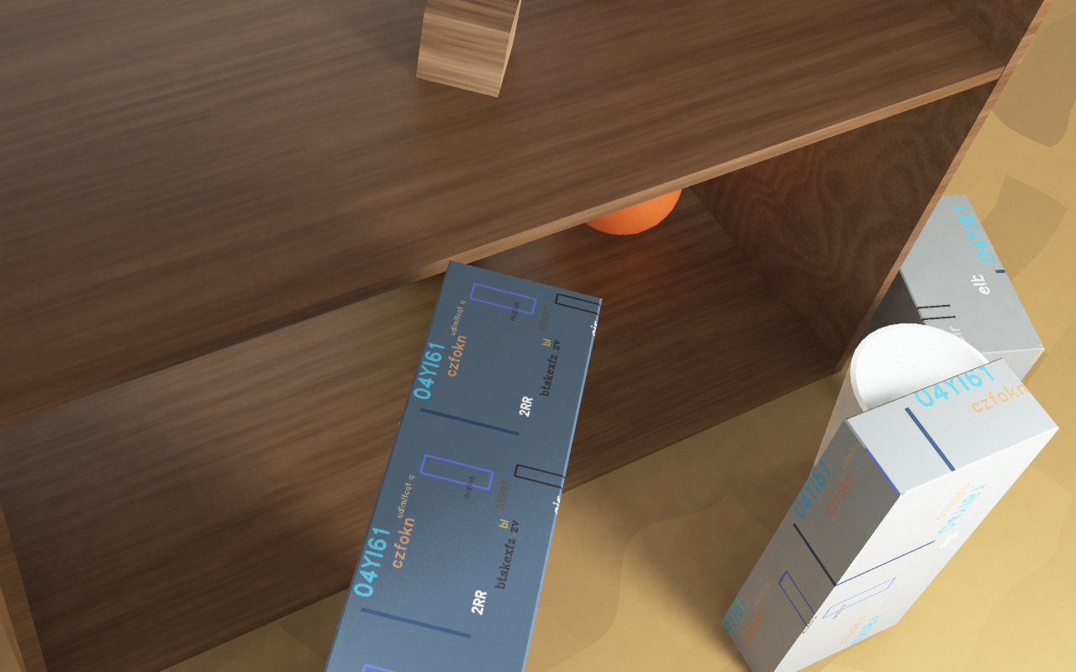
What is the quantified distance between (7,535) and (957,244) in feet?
1.824

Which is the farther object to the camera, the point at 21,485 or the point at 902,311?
the point at 902,311

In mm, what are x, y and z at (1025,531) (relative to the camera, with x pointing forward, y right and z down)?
(800, 278, 112)

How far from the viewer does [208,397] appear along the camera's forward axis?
0.755 m

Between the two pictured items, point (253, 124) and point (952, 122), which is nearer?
point (253, 124)

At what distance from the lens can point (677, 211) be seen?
2.941 feet

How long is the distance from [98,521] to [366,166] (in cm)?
26.9

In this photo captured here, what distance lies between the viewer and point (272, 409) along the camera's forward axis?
2.485 feet

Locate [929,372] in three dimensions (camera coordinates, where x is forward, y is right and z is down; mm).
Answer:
(753, 210, 20)

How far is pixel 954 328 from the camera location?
30.90 inches

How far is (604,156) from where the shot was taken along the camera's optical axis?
1.874 ft

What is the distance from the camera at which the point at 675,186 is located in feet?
1.885

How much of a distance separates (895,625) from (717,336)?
0.197 metres

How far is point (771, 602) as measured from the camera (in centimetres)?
68.0

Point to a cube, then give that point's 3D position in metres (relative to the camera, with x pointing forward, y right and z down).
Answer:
[467,43], at (0.562, -0.028, -0.118)

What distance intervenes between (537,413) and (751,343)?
416mm

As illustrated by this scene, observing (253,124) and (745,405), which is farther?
(745,405)

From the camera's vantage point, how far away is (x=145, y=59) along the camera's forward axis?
56.2 cm
